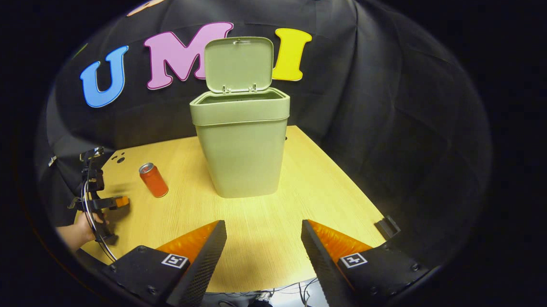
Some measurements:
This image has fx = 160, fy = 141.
Camera distance of the spot at (344, 74)?
24.1 in
Depth check: is the spot at (174, 88) in front of the spot at (158, 148) from the camera's point of view? Answer yes or no.
yes
Compute the depth of the spot at (261, 178) in camera coordinates.
14.5 in
distance camera the spot at (165, 63)
14.6 in
which one closer to camera, the spot at (195, 175) or the spot at (222, 81)?
the spot at (222, 81)
Please estimate how far the spot at (158, 148) lies from the spot at (174, 88).
13.9 in
